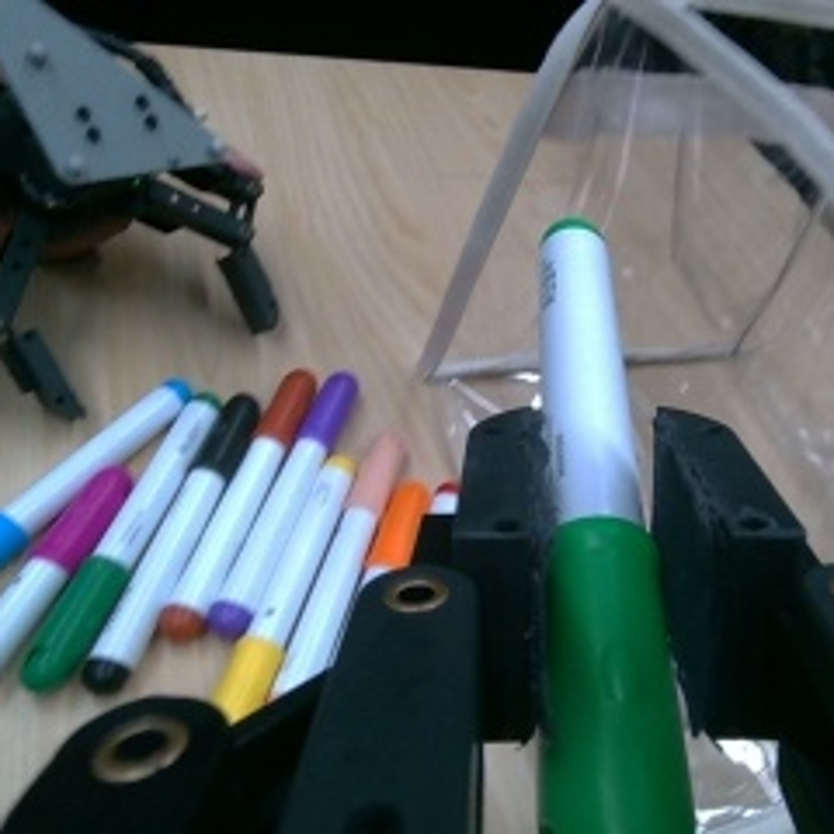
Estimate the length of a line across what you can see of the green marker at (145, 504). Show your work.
Physical size ≈ 12.9 cm
Opposite edges: (33, 691), (210, 396)
Size in the image = √((210 - 33)² + (691 - 396)²) = 344 px
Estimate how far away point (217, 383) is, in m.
0.352
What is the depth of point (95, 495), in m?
0.284
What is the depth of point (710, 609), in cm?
7.5
